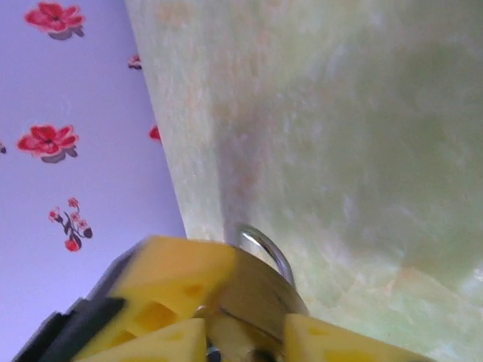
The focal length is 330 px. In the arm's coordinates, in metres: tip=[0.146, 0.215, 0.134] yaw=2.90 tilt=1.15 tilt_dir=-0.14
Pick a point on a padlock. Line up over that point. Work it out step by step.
Padlock: pixel (263, 285)
Spot straight below the gripper: (244, 331)
Error right in the picture ≈ -0.016 m (measured parallel to the ground, though from here the point appears right of the landing spot)
Error up in the picture ≈ -0.002 m
Picture right, in the arm's axes = (cos(yaw), sin(yaw)) = (cos(2.90), sin(2.90)) = (-0.971, 0.239)
Picture up, in the arm's axes = (-sin(yaw), cos(yaw)) = (-0.239, -0.971)
Move = error right × picture right + error up × picture up = -0.016 × (-0.971, 0.239) + (-0.002) × (-0.239, -0.971) = (0.016, -0.002) m
Target = tip + move = (0.146, 0.215) + (0.016, -0.002) = (0.162, 0.213) m
Length of the move = √(0.016² + (-0.002)²) = 0.016 m
Already lined up (within 0.02 m)? 0.016 < 0.02, so yes
